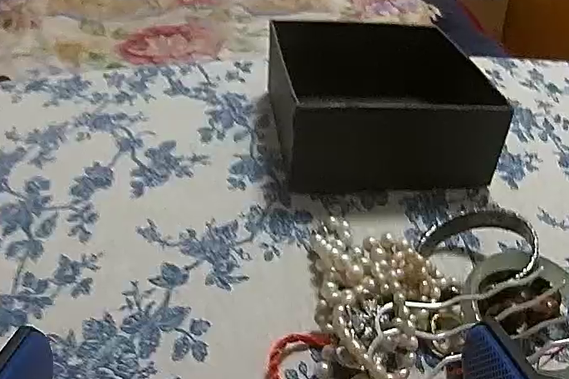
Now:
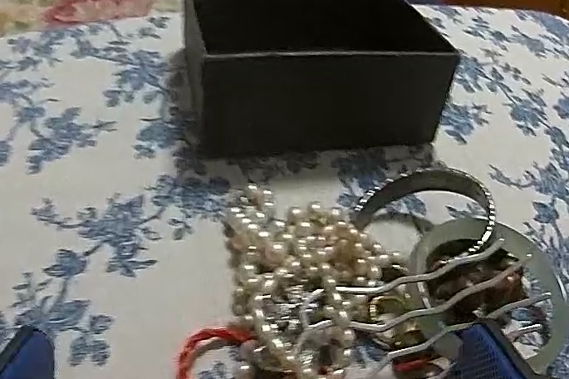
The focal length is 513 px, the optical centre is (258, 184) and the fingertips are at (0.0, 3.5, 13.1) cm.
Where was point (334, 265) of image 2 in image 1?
[402, 285]
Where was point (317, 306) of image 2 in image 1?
[388, 317]
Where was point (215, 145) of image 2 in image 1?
[301, 181]
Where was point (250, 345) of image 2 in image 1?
[330, 347]
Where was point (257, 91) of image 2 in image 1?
[339, 136]
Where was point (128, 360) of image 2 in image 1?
[223, 358]
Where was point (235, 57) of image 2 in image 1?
[322, 108]
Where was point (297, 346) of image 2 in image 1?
[370, 349]
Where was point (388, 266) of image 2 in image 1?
[446, 288]
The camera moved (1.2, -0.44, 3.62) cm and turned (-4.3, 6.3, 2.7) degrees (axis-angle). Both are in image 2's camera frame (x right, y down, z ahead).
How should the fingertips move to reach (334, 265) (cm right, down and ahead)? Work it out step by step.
In image 1: (402, 285)
Lens distortion: too large to triangulate
Depth ≈ 17.8 cm
Right of the camera = (x - centre x) * depth / focal length = (334 - 258) * 17.8 / 513 = 2.6 cm
Down from the camera = (y - centre y) * depth / focal length = (265 - 184) * 17.8 / 513 = 2.8 cm
From the fingertips = (right, down, depth) - fingertips = (2.6, 2.8, 17.8) - (0.0, 3.5, 13.1) = (2.6, -0.7, 4.7) cm
Between the fingers? no
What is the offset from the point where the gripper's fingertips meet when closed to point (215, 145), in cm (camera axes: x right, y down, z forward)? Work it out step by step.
In image 1: (301, 181)
Lens distortion: small
With the camera's turn undone = (301, 181) rotated by (4.3, -6.3, -2.7) degrees = (243, 142)
Shift in x = 243 - 215 = 28 px
Pixels from centre = 243 - 258 = -15 px
Depth = (focal length * move right - pixels from centre * move ahead) / shift = (513 * 1.2 - (-15) * 3.62) / 28 = (615.6 - (-54.3)) / 28 = 669.9 / 28 = 23.9 cm
Right of the camera = (x - centre x) * depth / focal length = (215 - 258) * 23.9 / 513 = -2.0 cm
Down from the camera = (y - centre y) * depth / focal length = (145 - 184) * 23.9 / 513 = -1.8 cm
From the fingertips = (right, down, depth) - fingertips = (-2.0, -1.8, 23.9) - (0.0, 3.5, 13.1) = (-2.0, -5.3, 10.8) cm
Between the fingers? no
